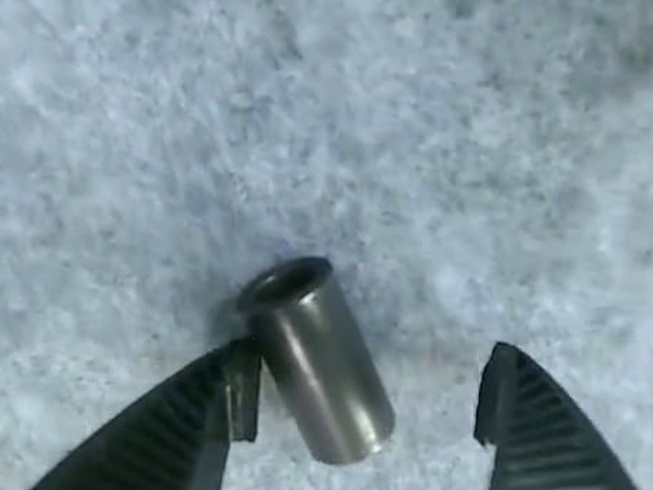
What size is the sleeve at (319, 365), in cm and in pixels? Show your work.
Physical size ≈ 4.0 cm
Edges: (275, 267), (362, 459)
Size in the image = √((362 − 275)² + (459 − 267)²) = 211 px
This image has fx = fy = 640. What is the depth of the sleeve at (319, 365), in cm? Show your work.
Depth = focal length × physical size ÷ size in the image = 640 × 4.0 ÷ 211 = 12.1 cm
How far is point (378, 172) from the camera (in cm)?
11.7
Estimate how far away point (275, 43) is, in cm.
10.6
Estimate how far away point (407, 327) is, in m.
0.131
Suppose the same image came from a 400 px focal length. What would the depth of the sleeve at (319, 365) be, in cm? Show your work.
Depth = focal length × physical size ÷ size in the image = 400 × 4.0 ÷ 211 = 7.6 cm
